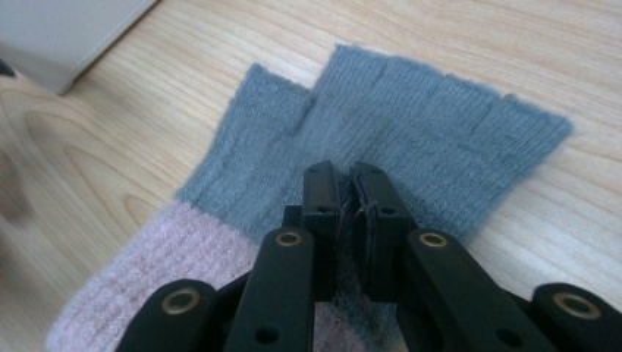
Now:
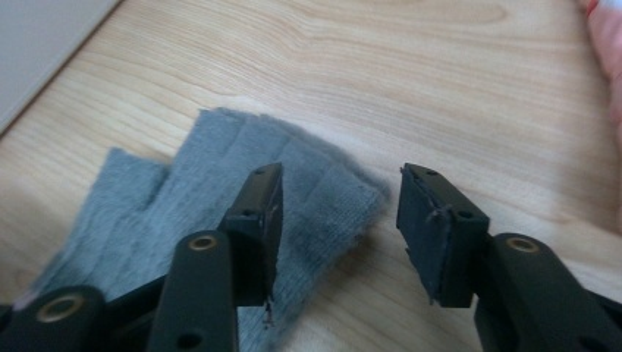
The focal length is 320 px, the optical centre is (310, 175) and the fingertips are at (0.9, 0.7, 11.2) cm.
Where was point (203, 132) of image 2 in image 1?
[343, 65]
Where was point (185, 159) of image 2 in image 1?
[328, 88]
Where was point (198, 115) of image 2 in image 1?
[334, 50]
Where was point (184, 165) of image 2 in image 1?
[328, 94]
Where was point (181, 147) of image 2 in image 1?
[320, 78]
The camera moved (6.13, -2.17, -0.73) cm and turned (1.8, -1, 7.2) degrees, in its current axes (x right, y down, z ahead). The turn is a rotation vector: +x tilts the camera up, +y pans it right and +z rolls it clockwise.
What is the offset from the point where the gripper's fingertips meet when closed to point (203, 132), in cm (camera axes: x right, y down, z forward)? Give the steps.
In image 1: (343, 65)
Lens distortion: small
Corrected for the turn = (343, 65) rotated by (-1.8, 1, -7.2) degrees = (335, 72)
Disparity in x = 335 - 203 = 132 px
Pixels from centre = 335 - 310 = 25 px
Depth = (focal length × move right - pixels from centre × move ahead) / disparity = (320 × 6.13 - 25 × (-0.73)) / 132 = (1961.6 - (-18.25)) / 132 = 1979.85 / 132 = 15.0 cm
Right of the camera = (x - centre x) × depth / focal length = (203 - 310) × 15.0 / 320 = -5.0 cm
Down from the camera = (y - centre y) × depth / focal length = (132 - 175) × 15.0 / 320 = -2.0 cm
From the fingertips = (right, down, depth) - fingertips = (-5.0, -2.0, 15.0) - (0.9, 0.7, 11.2) = (-5.9, -2.7, 3.8) cm
Would the fingertips close on that exact spot? no
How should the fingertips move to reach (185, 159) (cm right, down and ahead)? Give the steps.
In image 1: (328, 88)
Lens distortion: small
Corrected for the turn = (328, 88) rotated by (-1.8, 1, -7.2) degrees = (323, 97)
Disparity in x = 323 - 185 = 138 px
Pixels from centre = 323 - 310 = 13 px
Depth = (focal length × move right - pixels from centre × move ahead) / disparity = (320 × 6.13 - 13 × (-0.73)) / 138 = (1961.6 - (-9.49)) / 138 = 1971.09 / 138 = 14.3 cm
Right of the camera = (x - centre x) × depth / focal length = (185 - 310) × 14.3 / 320 = -5.6 cm
Down from the camera = (y - centre y) × depth / focal length = (159 - 175) × 14.3 / 320 = -0.7 cm
From the fingertips = (right, down, depth) - fingertips = (-5.6, -0.7, 14.3) - (0.9, 0.7, 11.2) = (-6.5, -1.4, 3.1) cm
Would the fingertips close on that exact spot? no
